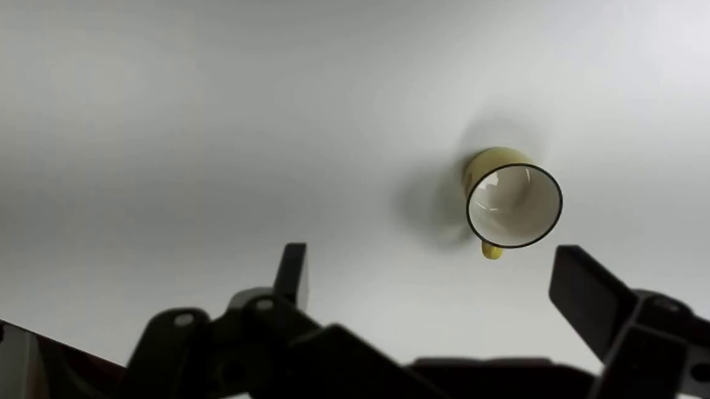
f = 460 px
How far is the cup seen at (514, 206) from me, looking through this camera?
Roughly 0.559 metres.
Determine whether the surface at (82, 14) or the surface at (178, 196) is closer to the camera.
The surface at (82, 14), by the look of it.
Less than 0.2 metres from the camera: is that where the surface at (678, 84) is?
No.
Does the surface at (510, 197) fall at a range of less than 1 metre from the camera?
Yes.
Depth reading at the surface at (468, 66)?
The surface at (468, 66) sits about 0.506 metres away.
